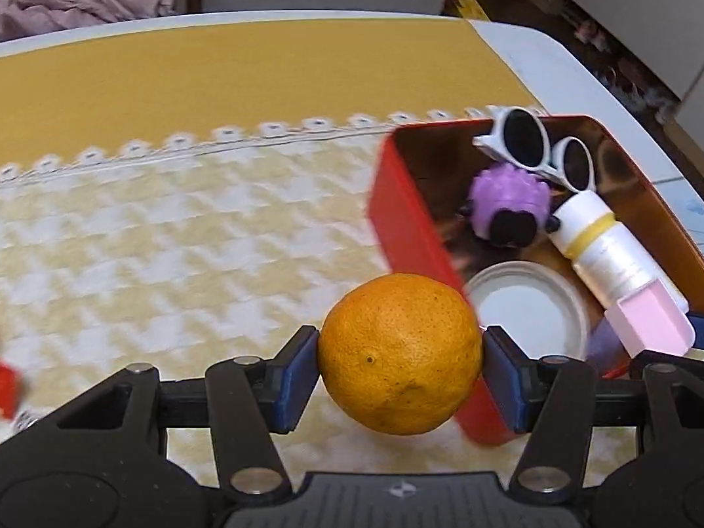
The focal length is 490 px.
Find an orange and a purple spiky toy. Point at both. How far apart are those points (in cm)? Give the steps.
Orange: at (400, 348), depth ≈ 12.9 cm
Purple spiky toy: at (509, 204), depth ≈ 29.2 cm
Difference in the image plane ≈ 7.9 cm
Depth difference = 29.2 - 12.9 = 16.3 cm
Total distance = sqrt(difference in the image plane^2 + depth difference^2) = sqrt(7.9^2 + 16.3^2) = 18.1 cm
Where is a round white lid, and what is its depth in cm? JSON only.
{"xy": [524, 298], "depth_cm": 25.9}
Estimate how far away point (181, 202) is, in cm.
30.0
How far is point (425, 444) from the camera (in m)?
0.238
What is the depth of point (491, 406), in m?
0.217
